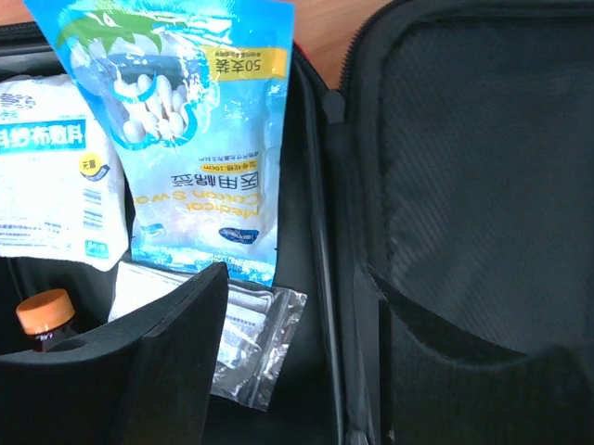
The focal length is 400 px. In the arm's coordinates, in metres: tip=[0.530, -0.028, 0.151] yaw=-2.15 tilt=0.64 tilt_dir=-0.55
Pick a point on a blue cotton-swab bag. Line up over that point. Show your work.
Blue cotton-swab bag: pixel (194, 139)
Going straight down, the gripper lands at: (300, 212)
Gap right in the image ≈ -0.046 m
Gap up in the image ≈ 0.048 m
Image right, in the arm's axes = (cos(yaw), sin(yaw)) = (cos(-2.15), sin(-2.15)) = (-0.547, -0.837)
Image up, in the arm's axes = (-sin(yaw), cos(yaw)) = (0.837, -0.547)
Move = gap right × image right + gap up × image up = -0.046 × (-0.547, -0.837) + 0.048 × (0.837, -0.547) = (0.065, 0.012) m
Goal = tip + move = (0.530, -0.028) + (0.065, 0.012) = (0.595, -0.016) m
Length of the move = √(0.065² + 0.012²) = 0.066 m
Already lined up (within 0.02 m)? 0.066 ≥ 0.02, so no
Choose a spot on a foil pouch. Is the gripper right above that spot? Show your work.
Foil pouch: pixel (259, 343)
Going straight down, the gripper lands at: (300, 212)
Gap right in the image ≈ -0.026 m
Gap up in the image ≈ -0.086 m
Image right, in the arm's axes = (cos(yaw), sin(yaw)) = (cos(-2.15), sin(-2.15)) = (-0.547, -0.837)
Image up, in the arm's axes = (-sin(yaw), cos(yaw)) = (0.837, -0.547)
Move = gap right × image right + gap up × image up = -0.026 × (-0.547, -0.837) + (-0.086) × (0.837, -0.547) = (-0.058, 0.069) m
Goal = tip + move = (0.530, -0.028) + (-0.058, 0.069) = (0.472, 0.041) m
Length of the move = √((-0.058)² + 0.069²) = 0.090 m
Lined up (within 0.02 m)? 0.090 ≥ 0.02, so no
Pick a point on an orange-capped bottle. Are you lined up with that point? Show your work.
Orange-capped bottle: pixel (46, 315)
Going straight down, the gripper lands at: (300, 212)
Gap right in the image ≈ -0.153 m
Gap up in the image ≈ -0.058 m
Image right, in the arm's axes = (cos(yaw), sin(yaw)) = (cos(-2.15), sin(-2.15)) = (-0.547, -0.837)
Image up, in the arm's axes = (-sin(yaw), cos(yaw)) = (0.837, -0.547)
Move = gap right × image right + gap up × image up = -0.153 × (-0.547, -0.837) + (-0.058) × (0.837, -0.547) = (0.035, 0.160) m
Goal = tip + move = (0.530, -0.028) + (0.035, 0.160) = (0.565, 0.132) m
Length of the move = √(0.035² + 0.160²) = 0.164 m
Lined up (within 0.02 m)? 0.164 ≥ 0.02, so no
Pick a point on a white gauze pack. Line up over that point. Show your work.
White gauze pack: pixel (36, 190)
Going straight down, the gripper lands at: (300, 212)
Gap right in the image ≈ -0.152 m
Gap up in the image ≈ 0.018 m
Image right, in the arm's axes = (cos(yaw), sin(yaw)) = (cos(-2.15), sin(-2.15)) = (-0.547, -0.837)
Image up, in the arm's axes = (-sin(yaw), cos(yaw)) = (0.837, -0.547)
Move = gap right × image right + gap up × image up = -0.152 × (-0.547, -0.837) + 0.018 × (0.837, -0.547) = (0.098, 0.117) m
Goal = tip + move = (0.530, -0.028) + (0.098, 0.117) = (0.628, 0.089) m
Length of the move = √(0.098² + 0.117²) = 0.153 m
Already lined up (within 0.02 m)? 0.153 ≥ 0.02, so no
